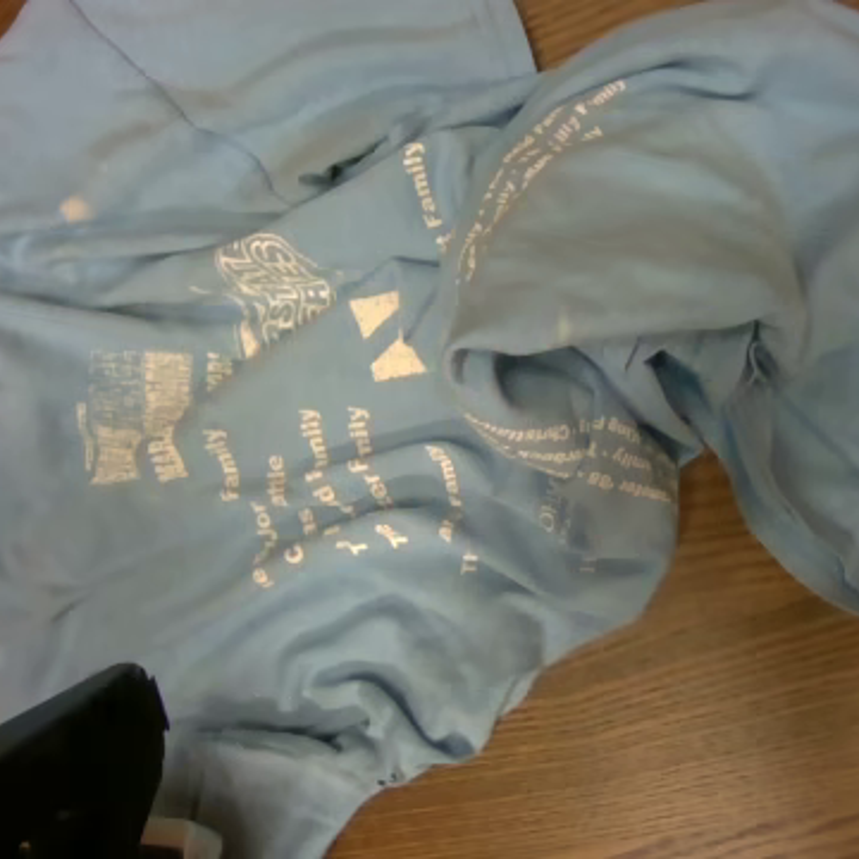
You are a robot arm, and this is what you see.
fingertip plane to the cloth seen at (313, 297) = 9.8 inches.
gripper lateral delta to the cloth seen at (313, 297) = 3.5 inches to the left.
